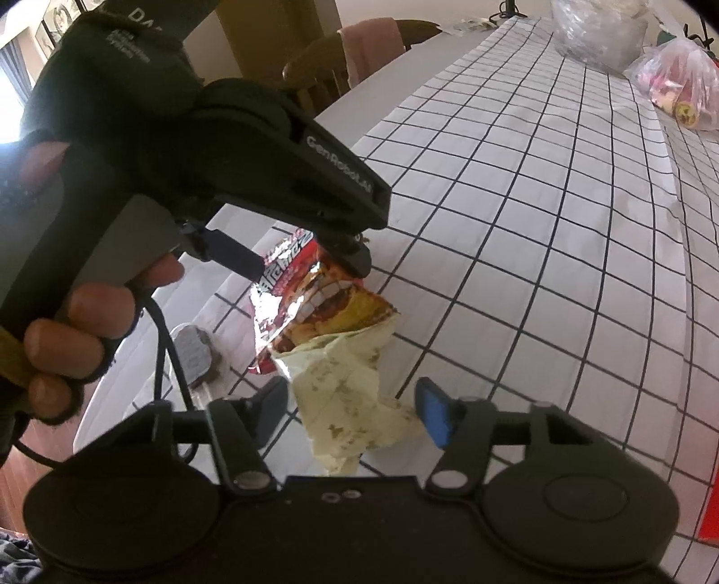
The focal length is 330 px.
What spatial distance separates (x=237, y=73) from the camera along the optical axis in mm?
1628

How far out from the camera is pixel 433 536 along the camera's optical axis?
1.68 inches

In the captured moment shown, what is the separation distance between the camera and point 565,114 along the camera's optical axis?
0.30 m

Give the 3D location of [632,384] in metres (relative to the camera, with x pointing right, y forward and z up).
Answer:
(0.174, 0.149, -0.049)

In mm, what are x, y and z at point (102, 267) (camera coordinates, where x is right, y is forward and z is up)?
(-77, 81, 12)

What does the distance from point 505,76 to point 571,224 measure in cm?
32.8

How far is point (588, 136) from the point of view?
27.5 cm

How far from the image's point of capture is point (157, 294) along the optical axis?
280 millimetres

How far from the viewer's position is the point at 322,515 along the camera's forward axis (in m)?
0.05

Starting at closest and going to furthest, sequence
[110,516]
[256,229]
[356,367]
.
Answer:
[110,516]
[356,367]
[256,229]

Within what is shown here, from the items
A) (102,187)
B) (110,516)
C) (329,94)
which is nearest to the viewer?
(110,516)

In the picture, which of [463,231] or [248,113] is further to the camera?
[463,231]

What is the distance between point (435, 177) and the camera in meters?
0.28

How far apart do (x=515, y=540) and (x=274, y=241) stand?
0.27 m

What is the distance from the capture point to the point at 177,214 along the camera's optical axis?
10.4 centimetres

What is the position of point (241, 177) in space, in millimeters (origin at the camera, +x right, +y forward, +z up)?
(-37, 102, 43)

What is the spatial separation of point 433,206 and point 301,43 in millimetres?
2550

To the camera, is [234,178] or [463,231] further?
[463,231]

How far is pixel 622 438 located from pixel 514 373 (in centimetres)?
8.4

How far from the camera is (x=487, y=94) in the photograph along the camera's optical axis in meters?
0.35

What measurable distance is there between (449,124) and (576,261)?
0.696 ft

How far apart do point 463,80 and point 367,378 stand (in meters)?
0.46

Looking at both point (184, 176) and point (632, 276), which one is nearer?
point (184, 176)
